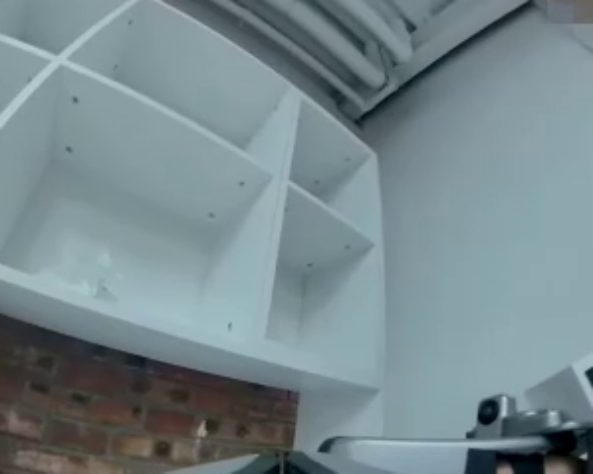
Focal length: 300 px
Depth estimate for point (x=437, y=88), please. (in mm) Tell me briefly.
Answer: Measured from the camera, point (x=437, y=88) is 1366mm away.
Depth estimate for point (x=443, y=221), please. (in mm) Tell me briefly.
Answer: Measured from the camera, point (x=443, y=221) is 1025mm away.
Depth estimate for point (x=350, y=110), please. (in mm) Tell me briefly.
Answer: Measured from the camera, point (x=350, y=110) is 1611mm away.
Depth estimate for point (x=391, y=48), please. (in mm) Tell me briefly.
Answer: Measured from the camera, point (x=391, y=48) is 1166mm away.
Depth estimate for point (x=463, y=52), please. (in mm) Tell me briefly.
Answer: Measured from the camera, point (x=463, y=52) is 1334mm away.
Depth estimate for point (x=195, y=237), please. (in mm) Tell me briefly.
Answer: Measured from the camera, point (x=195, y=237) is 666mm away.
